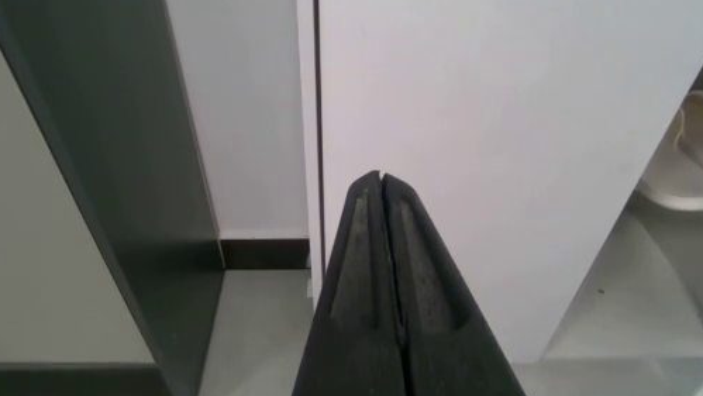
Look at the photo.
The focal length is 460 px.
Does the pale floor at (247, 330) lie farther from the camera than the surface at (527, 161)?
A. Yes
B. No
A

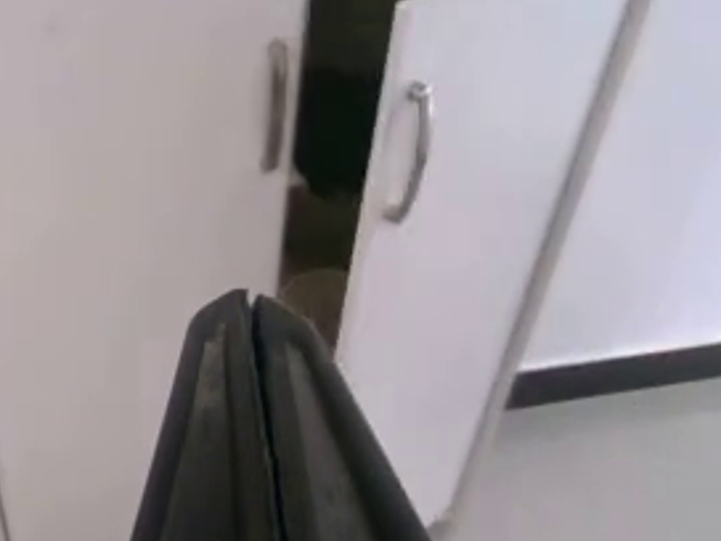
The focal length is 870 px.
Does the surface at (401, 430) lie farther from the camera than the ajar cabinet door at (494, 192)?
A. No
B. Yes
B

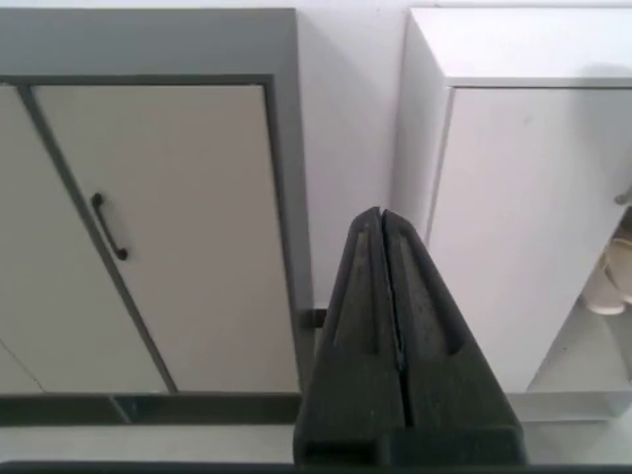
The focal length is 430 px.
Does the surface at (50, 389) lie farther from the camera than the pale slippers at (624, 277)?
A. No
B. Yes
B

